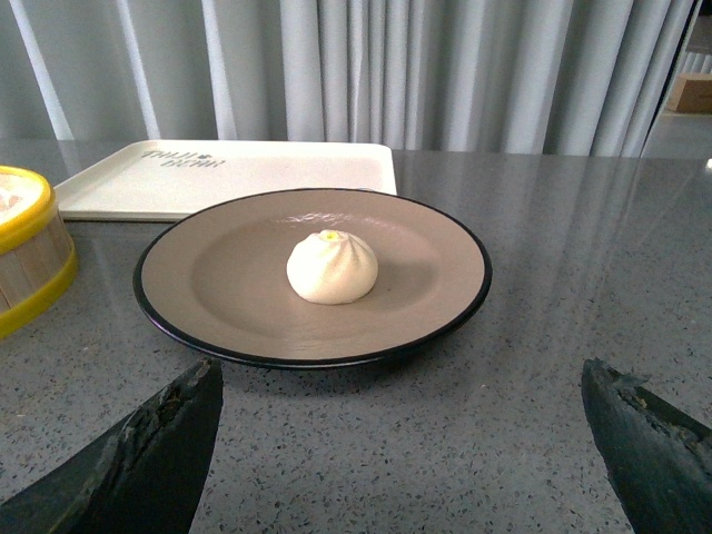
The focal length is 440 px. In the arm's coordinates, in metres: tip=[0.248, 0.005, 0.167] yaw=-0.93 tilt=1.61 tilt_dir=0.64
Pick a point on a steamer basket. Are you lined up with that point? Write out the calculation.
Steamer basket: pixel (38, 256)
Where the gripper would land if lowered vertically: below the image
Offset right in the image ≈ -0.231 m
Offset up in the image ≈ 0.197 m
Image right, in the arm's axes = (cos(yaw), sin(yaw)) = (cos(-0.93), sin(-0.93)) = (0.598, -0.802)
Image up, in the arm's axes = (-sin(yaw), cos(yaw)) = (0.802, 0.598)
Move = offset right × image right + offset up × image up = -0.231 × (0.598, -0.802) + 0.197 × (0.802, 0.598) = (0.020, 0.303) m
New position = tip + move = (0.248, 0.005) + (0.020, 0.303) = (0.268, 0.308) m
Length of the move = √(0.020² + 0.303²) = 0.304 m
Lined up (within 0.02 m)? 0.304 ≥ 0.02, so no
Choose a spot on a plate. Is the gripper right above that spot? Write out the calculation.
Plate: pixel (211, 284)
Where the gripper would land if lowered vertically: below the image
Offset right in the image ≈ -0.105 m
Offset up in the image ≈ 0.176 m
Image right, in the arm's axes = (cos(yaw), sin(yaw)) = (cos(-0.93), sin(-0.93)) = (0.598, -0.802)
Image up, in the arm's axes = (-sin(yaw), cos(yaw)) = (0.802, 0.598)
Move = offset right × image right + offset up × image up = -0.105 × (0.598, -0.802) + 0.176 × (0.802, 0.598) = (0.078, 0.189) m
New position = tip + move = (0.248, 0.005) + (0.078, 0.189) = (0.326, 0.194) m
Length of the move = √(0.078² + 0.189²) = 0.204 m
Lined up (within 0.02 m)? 0.204 ≥ 0.02, so no
